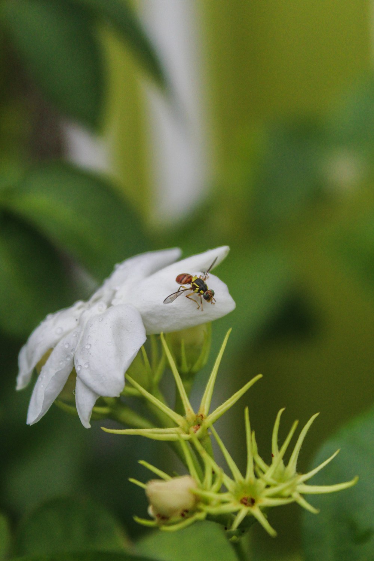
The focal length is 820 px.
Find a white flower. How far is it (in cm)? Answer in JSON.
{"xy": [114, 328], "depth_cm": 12.0}
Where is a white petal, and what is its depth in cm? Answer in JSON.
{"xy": [181, 305], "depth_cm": 12.5}
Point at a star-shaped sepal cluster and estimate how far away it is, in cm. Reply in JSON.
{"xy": [189, 416], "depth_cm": 11.5}
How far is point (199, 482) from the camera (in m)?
0.109
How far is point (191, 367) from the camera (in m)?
0.135
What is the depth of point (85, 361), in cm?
11.6
